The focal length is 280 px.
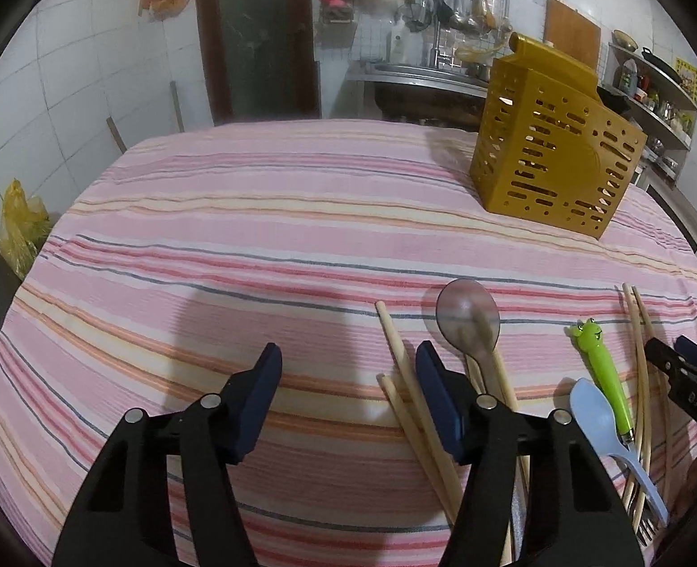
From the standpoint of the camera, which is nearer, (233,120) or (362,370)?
(362,370)

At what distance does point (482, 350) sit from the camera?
0.400 ft

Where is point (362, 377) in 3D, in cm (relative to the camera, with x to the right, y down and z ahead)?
(0.6, 4.3, 12.3)

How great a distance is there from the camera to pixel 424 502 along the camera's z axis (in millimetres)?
85

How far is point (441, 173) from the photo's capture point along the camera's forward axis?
242mm

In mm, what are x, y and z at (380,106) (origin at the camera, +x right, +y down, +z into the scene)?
(122, -660, 882)

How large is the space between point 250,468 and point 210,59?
69.22 inches

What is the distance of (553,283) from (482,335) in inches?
3.55

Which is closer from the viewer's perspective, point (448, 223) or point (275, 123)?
point (448, 223)

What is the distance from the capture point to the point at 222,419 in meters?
0.07

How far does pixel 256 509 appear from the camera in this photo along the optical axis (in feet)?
0.27

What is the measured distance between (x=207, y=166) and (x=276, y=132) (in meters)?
0.10

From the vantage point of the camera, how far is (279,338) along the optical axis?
0.441 feet

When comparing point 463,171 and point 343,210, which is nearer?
point 343,210

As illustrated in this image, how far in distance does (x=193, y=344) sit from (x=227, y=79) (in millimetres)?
1655

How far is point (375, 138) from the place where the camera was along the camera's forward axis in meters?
0.29

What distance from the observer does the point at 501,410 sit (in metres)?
0.07

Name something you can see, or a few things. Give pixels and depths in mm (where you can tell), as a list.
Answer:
- green frog-handled utensil (603, 366)
- fork (648, 523)
- yellow bag (18, 227)
- yellow slotted utensil holder (554, 160): 160 mm
- blue plastic spoon (592, 411)
- metal spoon (466, 314): 129 mm
